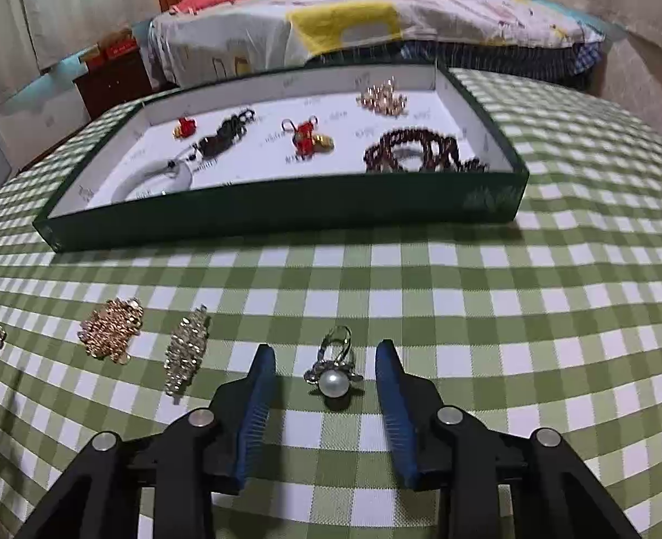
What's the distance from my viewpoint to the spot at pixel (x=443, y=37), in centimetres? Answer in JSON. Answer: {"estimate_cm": 55.3}
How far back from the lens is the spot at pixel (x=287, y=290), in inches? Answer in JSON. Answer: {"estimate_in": 6.3}
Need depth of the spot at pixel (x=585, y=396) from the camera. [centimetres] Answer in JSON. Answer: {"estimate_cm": 10.5}
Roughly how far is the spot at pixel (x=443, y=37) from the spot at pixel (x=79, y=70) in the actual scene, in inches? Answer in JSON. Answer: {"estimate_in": 90.2}
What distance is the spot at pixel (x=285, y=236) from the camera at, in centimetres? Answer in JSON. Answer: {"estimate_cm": 18.2}
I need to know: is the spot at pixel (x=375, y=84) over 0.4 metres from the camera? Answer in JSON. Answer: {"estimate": false}
